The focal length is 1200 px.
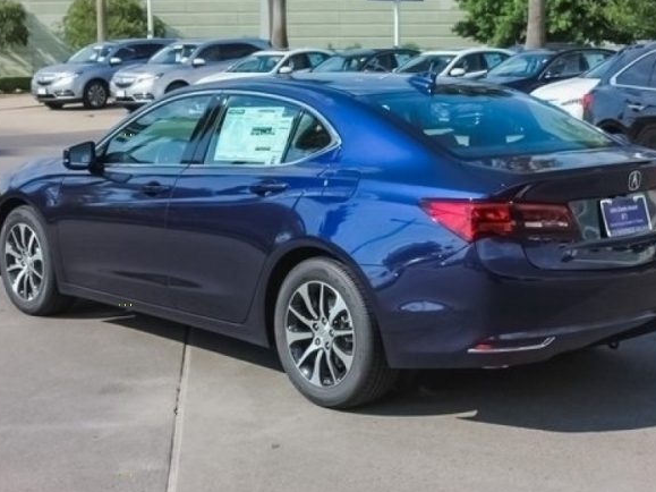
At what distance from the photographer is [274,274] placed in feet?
19.9

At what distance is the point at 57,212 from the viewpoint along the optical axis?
7.41m

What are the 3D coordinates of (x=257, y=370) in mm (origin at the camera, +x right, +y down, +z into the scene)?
(-386, 681, 6607)

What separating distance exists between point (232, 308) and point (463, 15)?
45519 mm

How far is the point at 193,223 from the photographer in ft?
21.1

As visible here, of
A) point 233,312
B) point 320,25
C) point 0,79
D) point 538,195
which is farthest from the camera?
point 320,25

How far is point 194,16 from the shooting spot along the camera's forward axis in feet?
166

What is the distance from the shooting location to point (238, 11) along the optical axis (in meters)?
51.0

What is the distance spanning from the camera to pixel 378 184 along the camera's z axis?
220 inches

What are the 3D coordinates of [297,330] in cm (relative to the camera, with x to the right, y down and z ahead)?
(-15, 42, 598)

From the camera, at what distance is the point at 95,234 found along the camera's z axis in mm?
7103

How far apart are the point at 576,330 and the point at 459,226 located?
2.37ft

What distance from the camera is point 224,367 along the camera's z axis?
21.8 ft

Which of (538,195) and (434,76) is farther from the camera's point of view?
(434,76)

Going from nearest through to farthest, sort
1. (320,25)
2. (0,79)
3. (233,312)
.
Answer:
(233,312) < (0,79) < (320,25)

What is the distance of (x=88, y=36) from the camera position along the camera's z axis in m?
47.7

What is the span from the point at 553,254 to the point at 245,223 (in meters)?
1.64

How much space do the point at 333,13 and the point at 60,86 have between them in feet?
75.1

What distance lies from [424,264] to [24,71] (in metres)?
46.5

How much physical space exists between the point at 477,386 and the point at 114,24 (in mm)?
43543

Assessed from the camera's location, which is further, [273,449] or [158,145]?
[158,145]

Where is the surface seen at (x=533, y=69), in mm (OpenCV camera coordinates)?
(3348, -2877, 19581)

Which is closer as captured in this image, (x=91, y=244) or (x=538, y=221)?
(x=538, y=221)
